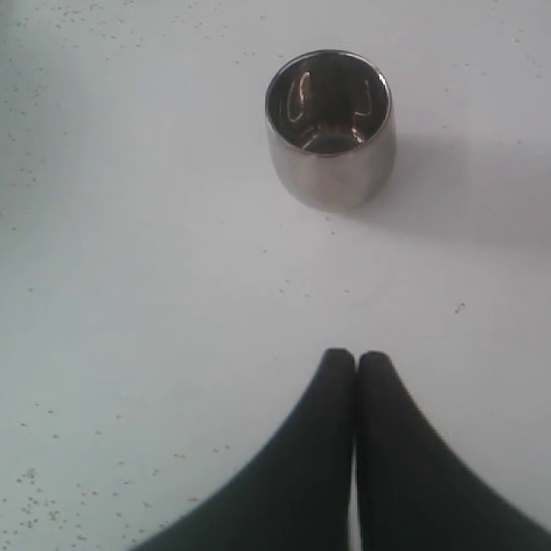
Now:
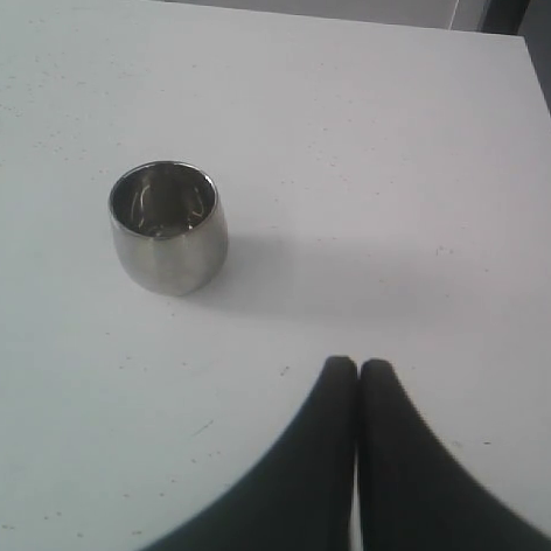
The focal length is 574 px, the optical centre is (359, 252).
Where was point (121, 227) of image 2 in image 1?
[280, 137]
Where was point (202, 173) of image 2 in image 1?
[375, 69]
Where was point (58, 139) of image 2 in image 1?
[199, 13]
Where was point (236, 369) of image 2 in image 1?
[404, 302]
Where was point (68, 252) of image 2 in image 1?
[218, 154]
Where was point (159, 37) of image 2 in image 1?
out of view
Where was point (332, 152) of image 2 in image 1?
[518, 23]
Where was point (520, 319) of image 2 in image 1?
out of view
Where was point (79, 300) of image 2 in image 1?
[234, 211]
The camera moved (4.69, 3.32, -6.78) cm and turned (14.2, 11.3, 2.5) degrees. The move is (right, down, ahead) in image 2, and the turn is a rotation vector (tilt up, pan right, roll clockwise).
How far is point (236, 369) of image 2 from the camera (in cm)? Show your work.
In image 1: (404, 302)
Lens distortion: small
Corrected for the turn = (404, 302) rotated by (-14.2, -11.3, -2.5) degrees = (295, 453)
Shift in y = 453 − 369 = 84 px
Pixels from centre = 453 − 252 = 201 px
Depth = (focal length × move down − pixels from centre × move ahead) ÷ shift = (574 × 3.32 − 201 × (-6.78)) ÷ 84 = (1905.68 − (-1362.78)) ÷ 84 = 3268.46 ÷ 84 = 38.9 cm
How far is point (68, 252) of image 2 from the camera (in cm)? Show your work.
In image 1: (218, 154)
Lens distortion: small
Corrected for the turn = (218, 154) rotated by (-14.2, -11.3, -2.5) degrees = (91, 305)
Shift in y = 305 − 252 = 53 px
Pixels from centre = 305 − 252 = 53 px
Depth = (focal length × move down − pixels from centre × move ahead) ÷ shift = (574 × 3.32 − 53 × (-6.78)) ÷ 53 = (1905.68 − (-359.34)) ÷ 53 = 2265.02 ÷ 53 = 42.7 cm
